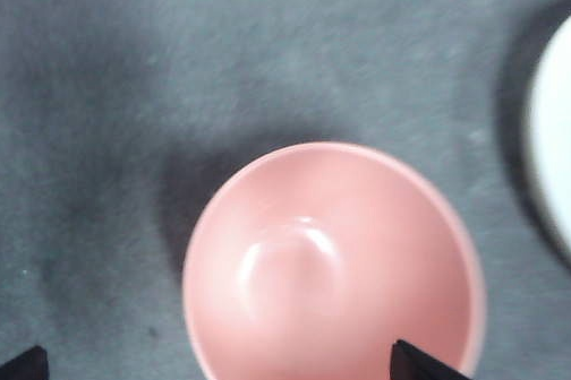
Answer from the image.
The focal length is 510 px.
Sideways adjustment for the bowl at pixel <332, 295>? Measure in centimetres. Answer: right: 5.4
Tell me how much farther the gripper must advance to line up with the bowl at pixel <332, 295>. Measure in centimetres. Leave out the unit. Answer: 12.2
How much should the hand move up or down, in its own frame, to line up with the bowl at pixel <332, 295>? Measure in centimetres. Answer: down: 4.6
